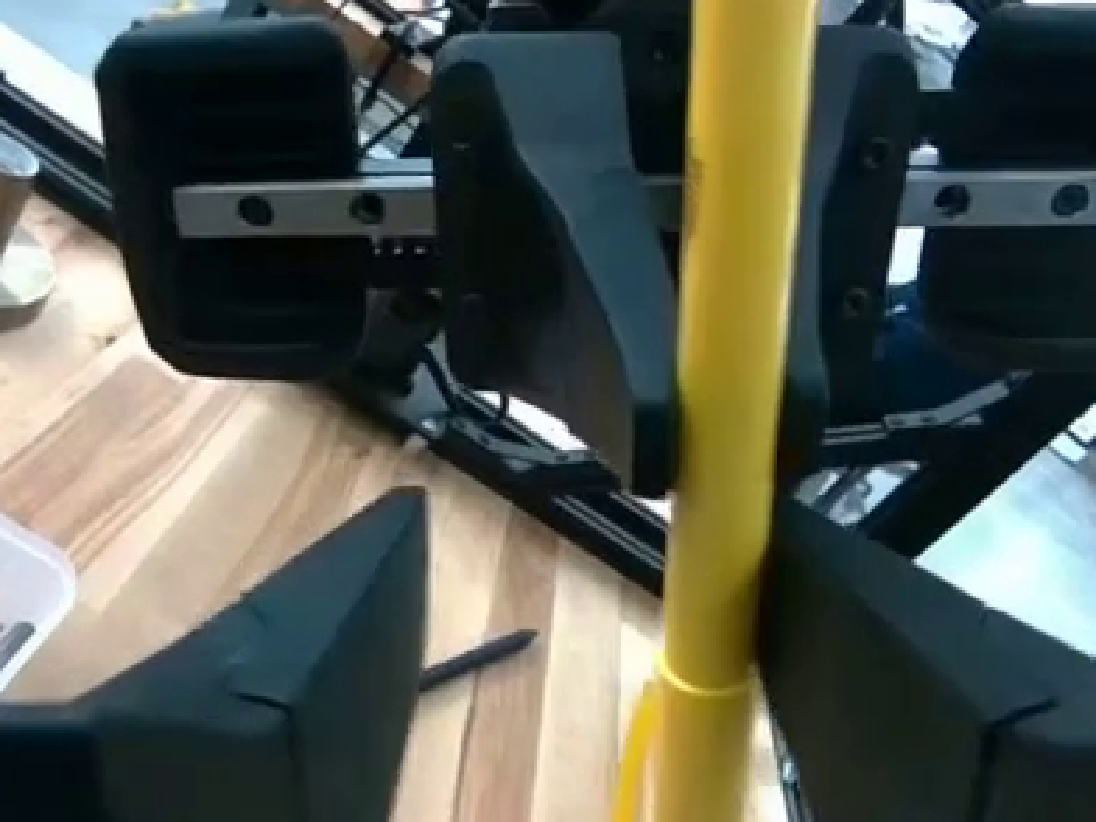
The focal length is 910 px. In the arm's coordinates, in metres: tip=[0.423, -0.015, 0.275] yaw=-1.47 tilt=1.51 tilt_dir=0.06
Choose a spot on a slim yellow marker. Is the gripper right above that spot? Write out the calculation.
Slim yellow marker: at (753, 12)
Where the gripper would land: (598, 537)
Error right in the image ≈ -0.027 m (measured parallel to the ground, though from here the point appears right of the landing spot)
Error up in the image ≈ -0.015 m (measured parallel to the ground, though from here the point appears above the landing spot)
Image right, in the arm's axes = (cos(yaw), sin(yaw)) = (cos(-1.47), sin(-1.47)) = (0.101, -0.995)
Image up, in the arm's axes = (-sin(yaw), cos(yaw)) = (0.995, 0.101)
Move = error right × image right + error up × image up = -0.027 × (0.101, -0.995) + (-0.015) × (0.995, 0.101) = (-0.018, 0.025) m
Target = tip + move = (0.423, -0.015) + (-0.018, 0.025) = (0.405, 0.010) m
Length of the move = √((-0.018)² + 0.025²) = 0.031 m
Lined up (within 0.02 m)? 0.031 ≥ 0.02, so no
